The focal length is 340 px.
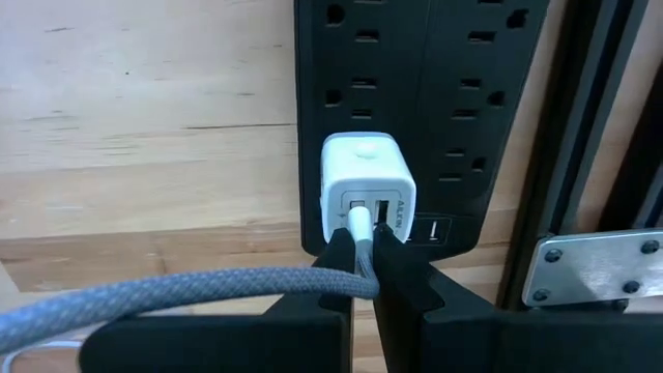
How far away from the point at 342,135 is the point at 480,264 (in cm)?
15.0

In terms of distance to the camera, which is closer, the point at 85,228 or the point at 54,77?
the point at 54,77

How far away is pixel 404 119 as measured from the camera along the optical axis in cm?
14.8

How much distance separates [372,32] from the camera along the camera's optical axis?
0.132 m

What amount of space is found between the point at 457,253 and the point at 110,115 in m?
0.202

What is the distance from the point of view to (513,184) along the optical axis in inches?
8.09

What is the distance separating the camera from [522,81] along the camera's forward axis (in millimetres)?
143

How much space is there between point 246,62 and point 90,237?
0.151 metres

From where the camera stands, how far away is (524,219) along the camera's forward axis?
0.690 ft

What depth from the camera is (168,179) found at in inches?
7.69

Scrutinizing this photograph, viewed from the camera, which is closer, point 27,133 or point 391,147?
point 391,147

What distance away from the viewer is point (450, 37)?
13.2cm

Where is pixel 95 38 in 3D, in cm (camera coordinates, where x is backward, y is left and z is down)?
(-16.1, 11.4, -7.2)

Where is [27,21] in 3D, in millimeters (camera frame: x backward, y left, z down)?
(-157, 143, -78)

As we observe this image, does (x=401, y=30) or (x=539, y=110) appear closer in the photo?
(x=401, y=30)

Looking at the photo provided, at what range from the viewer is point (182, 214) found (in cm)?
20.6

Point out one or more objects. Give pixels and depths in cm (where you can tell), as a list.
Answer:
- black power strip [435, 83]: 14.1 cm
- white USB plug [359, 220]
- grey braided cable [156, 302]
- white USB charger [368, 180]: 12.1 cm

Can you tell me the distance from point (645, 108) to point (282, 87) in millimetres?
201
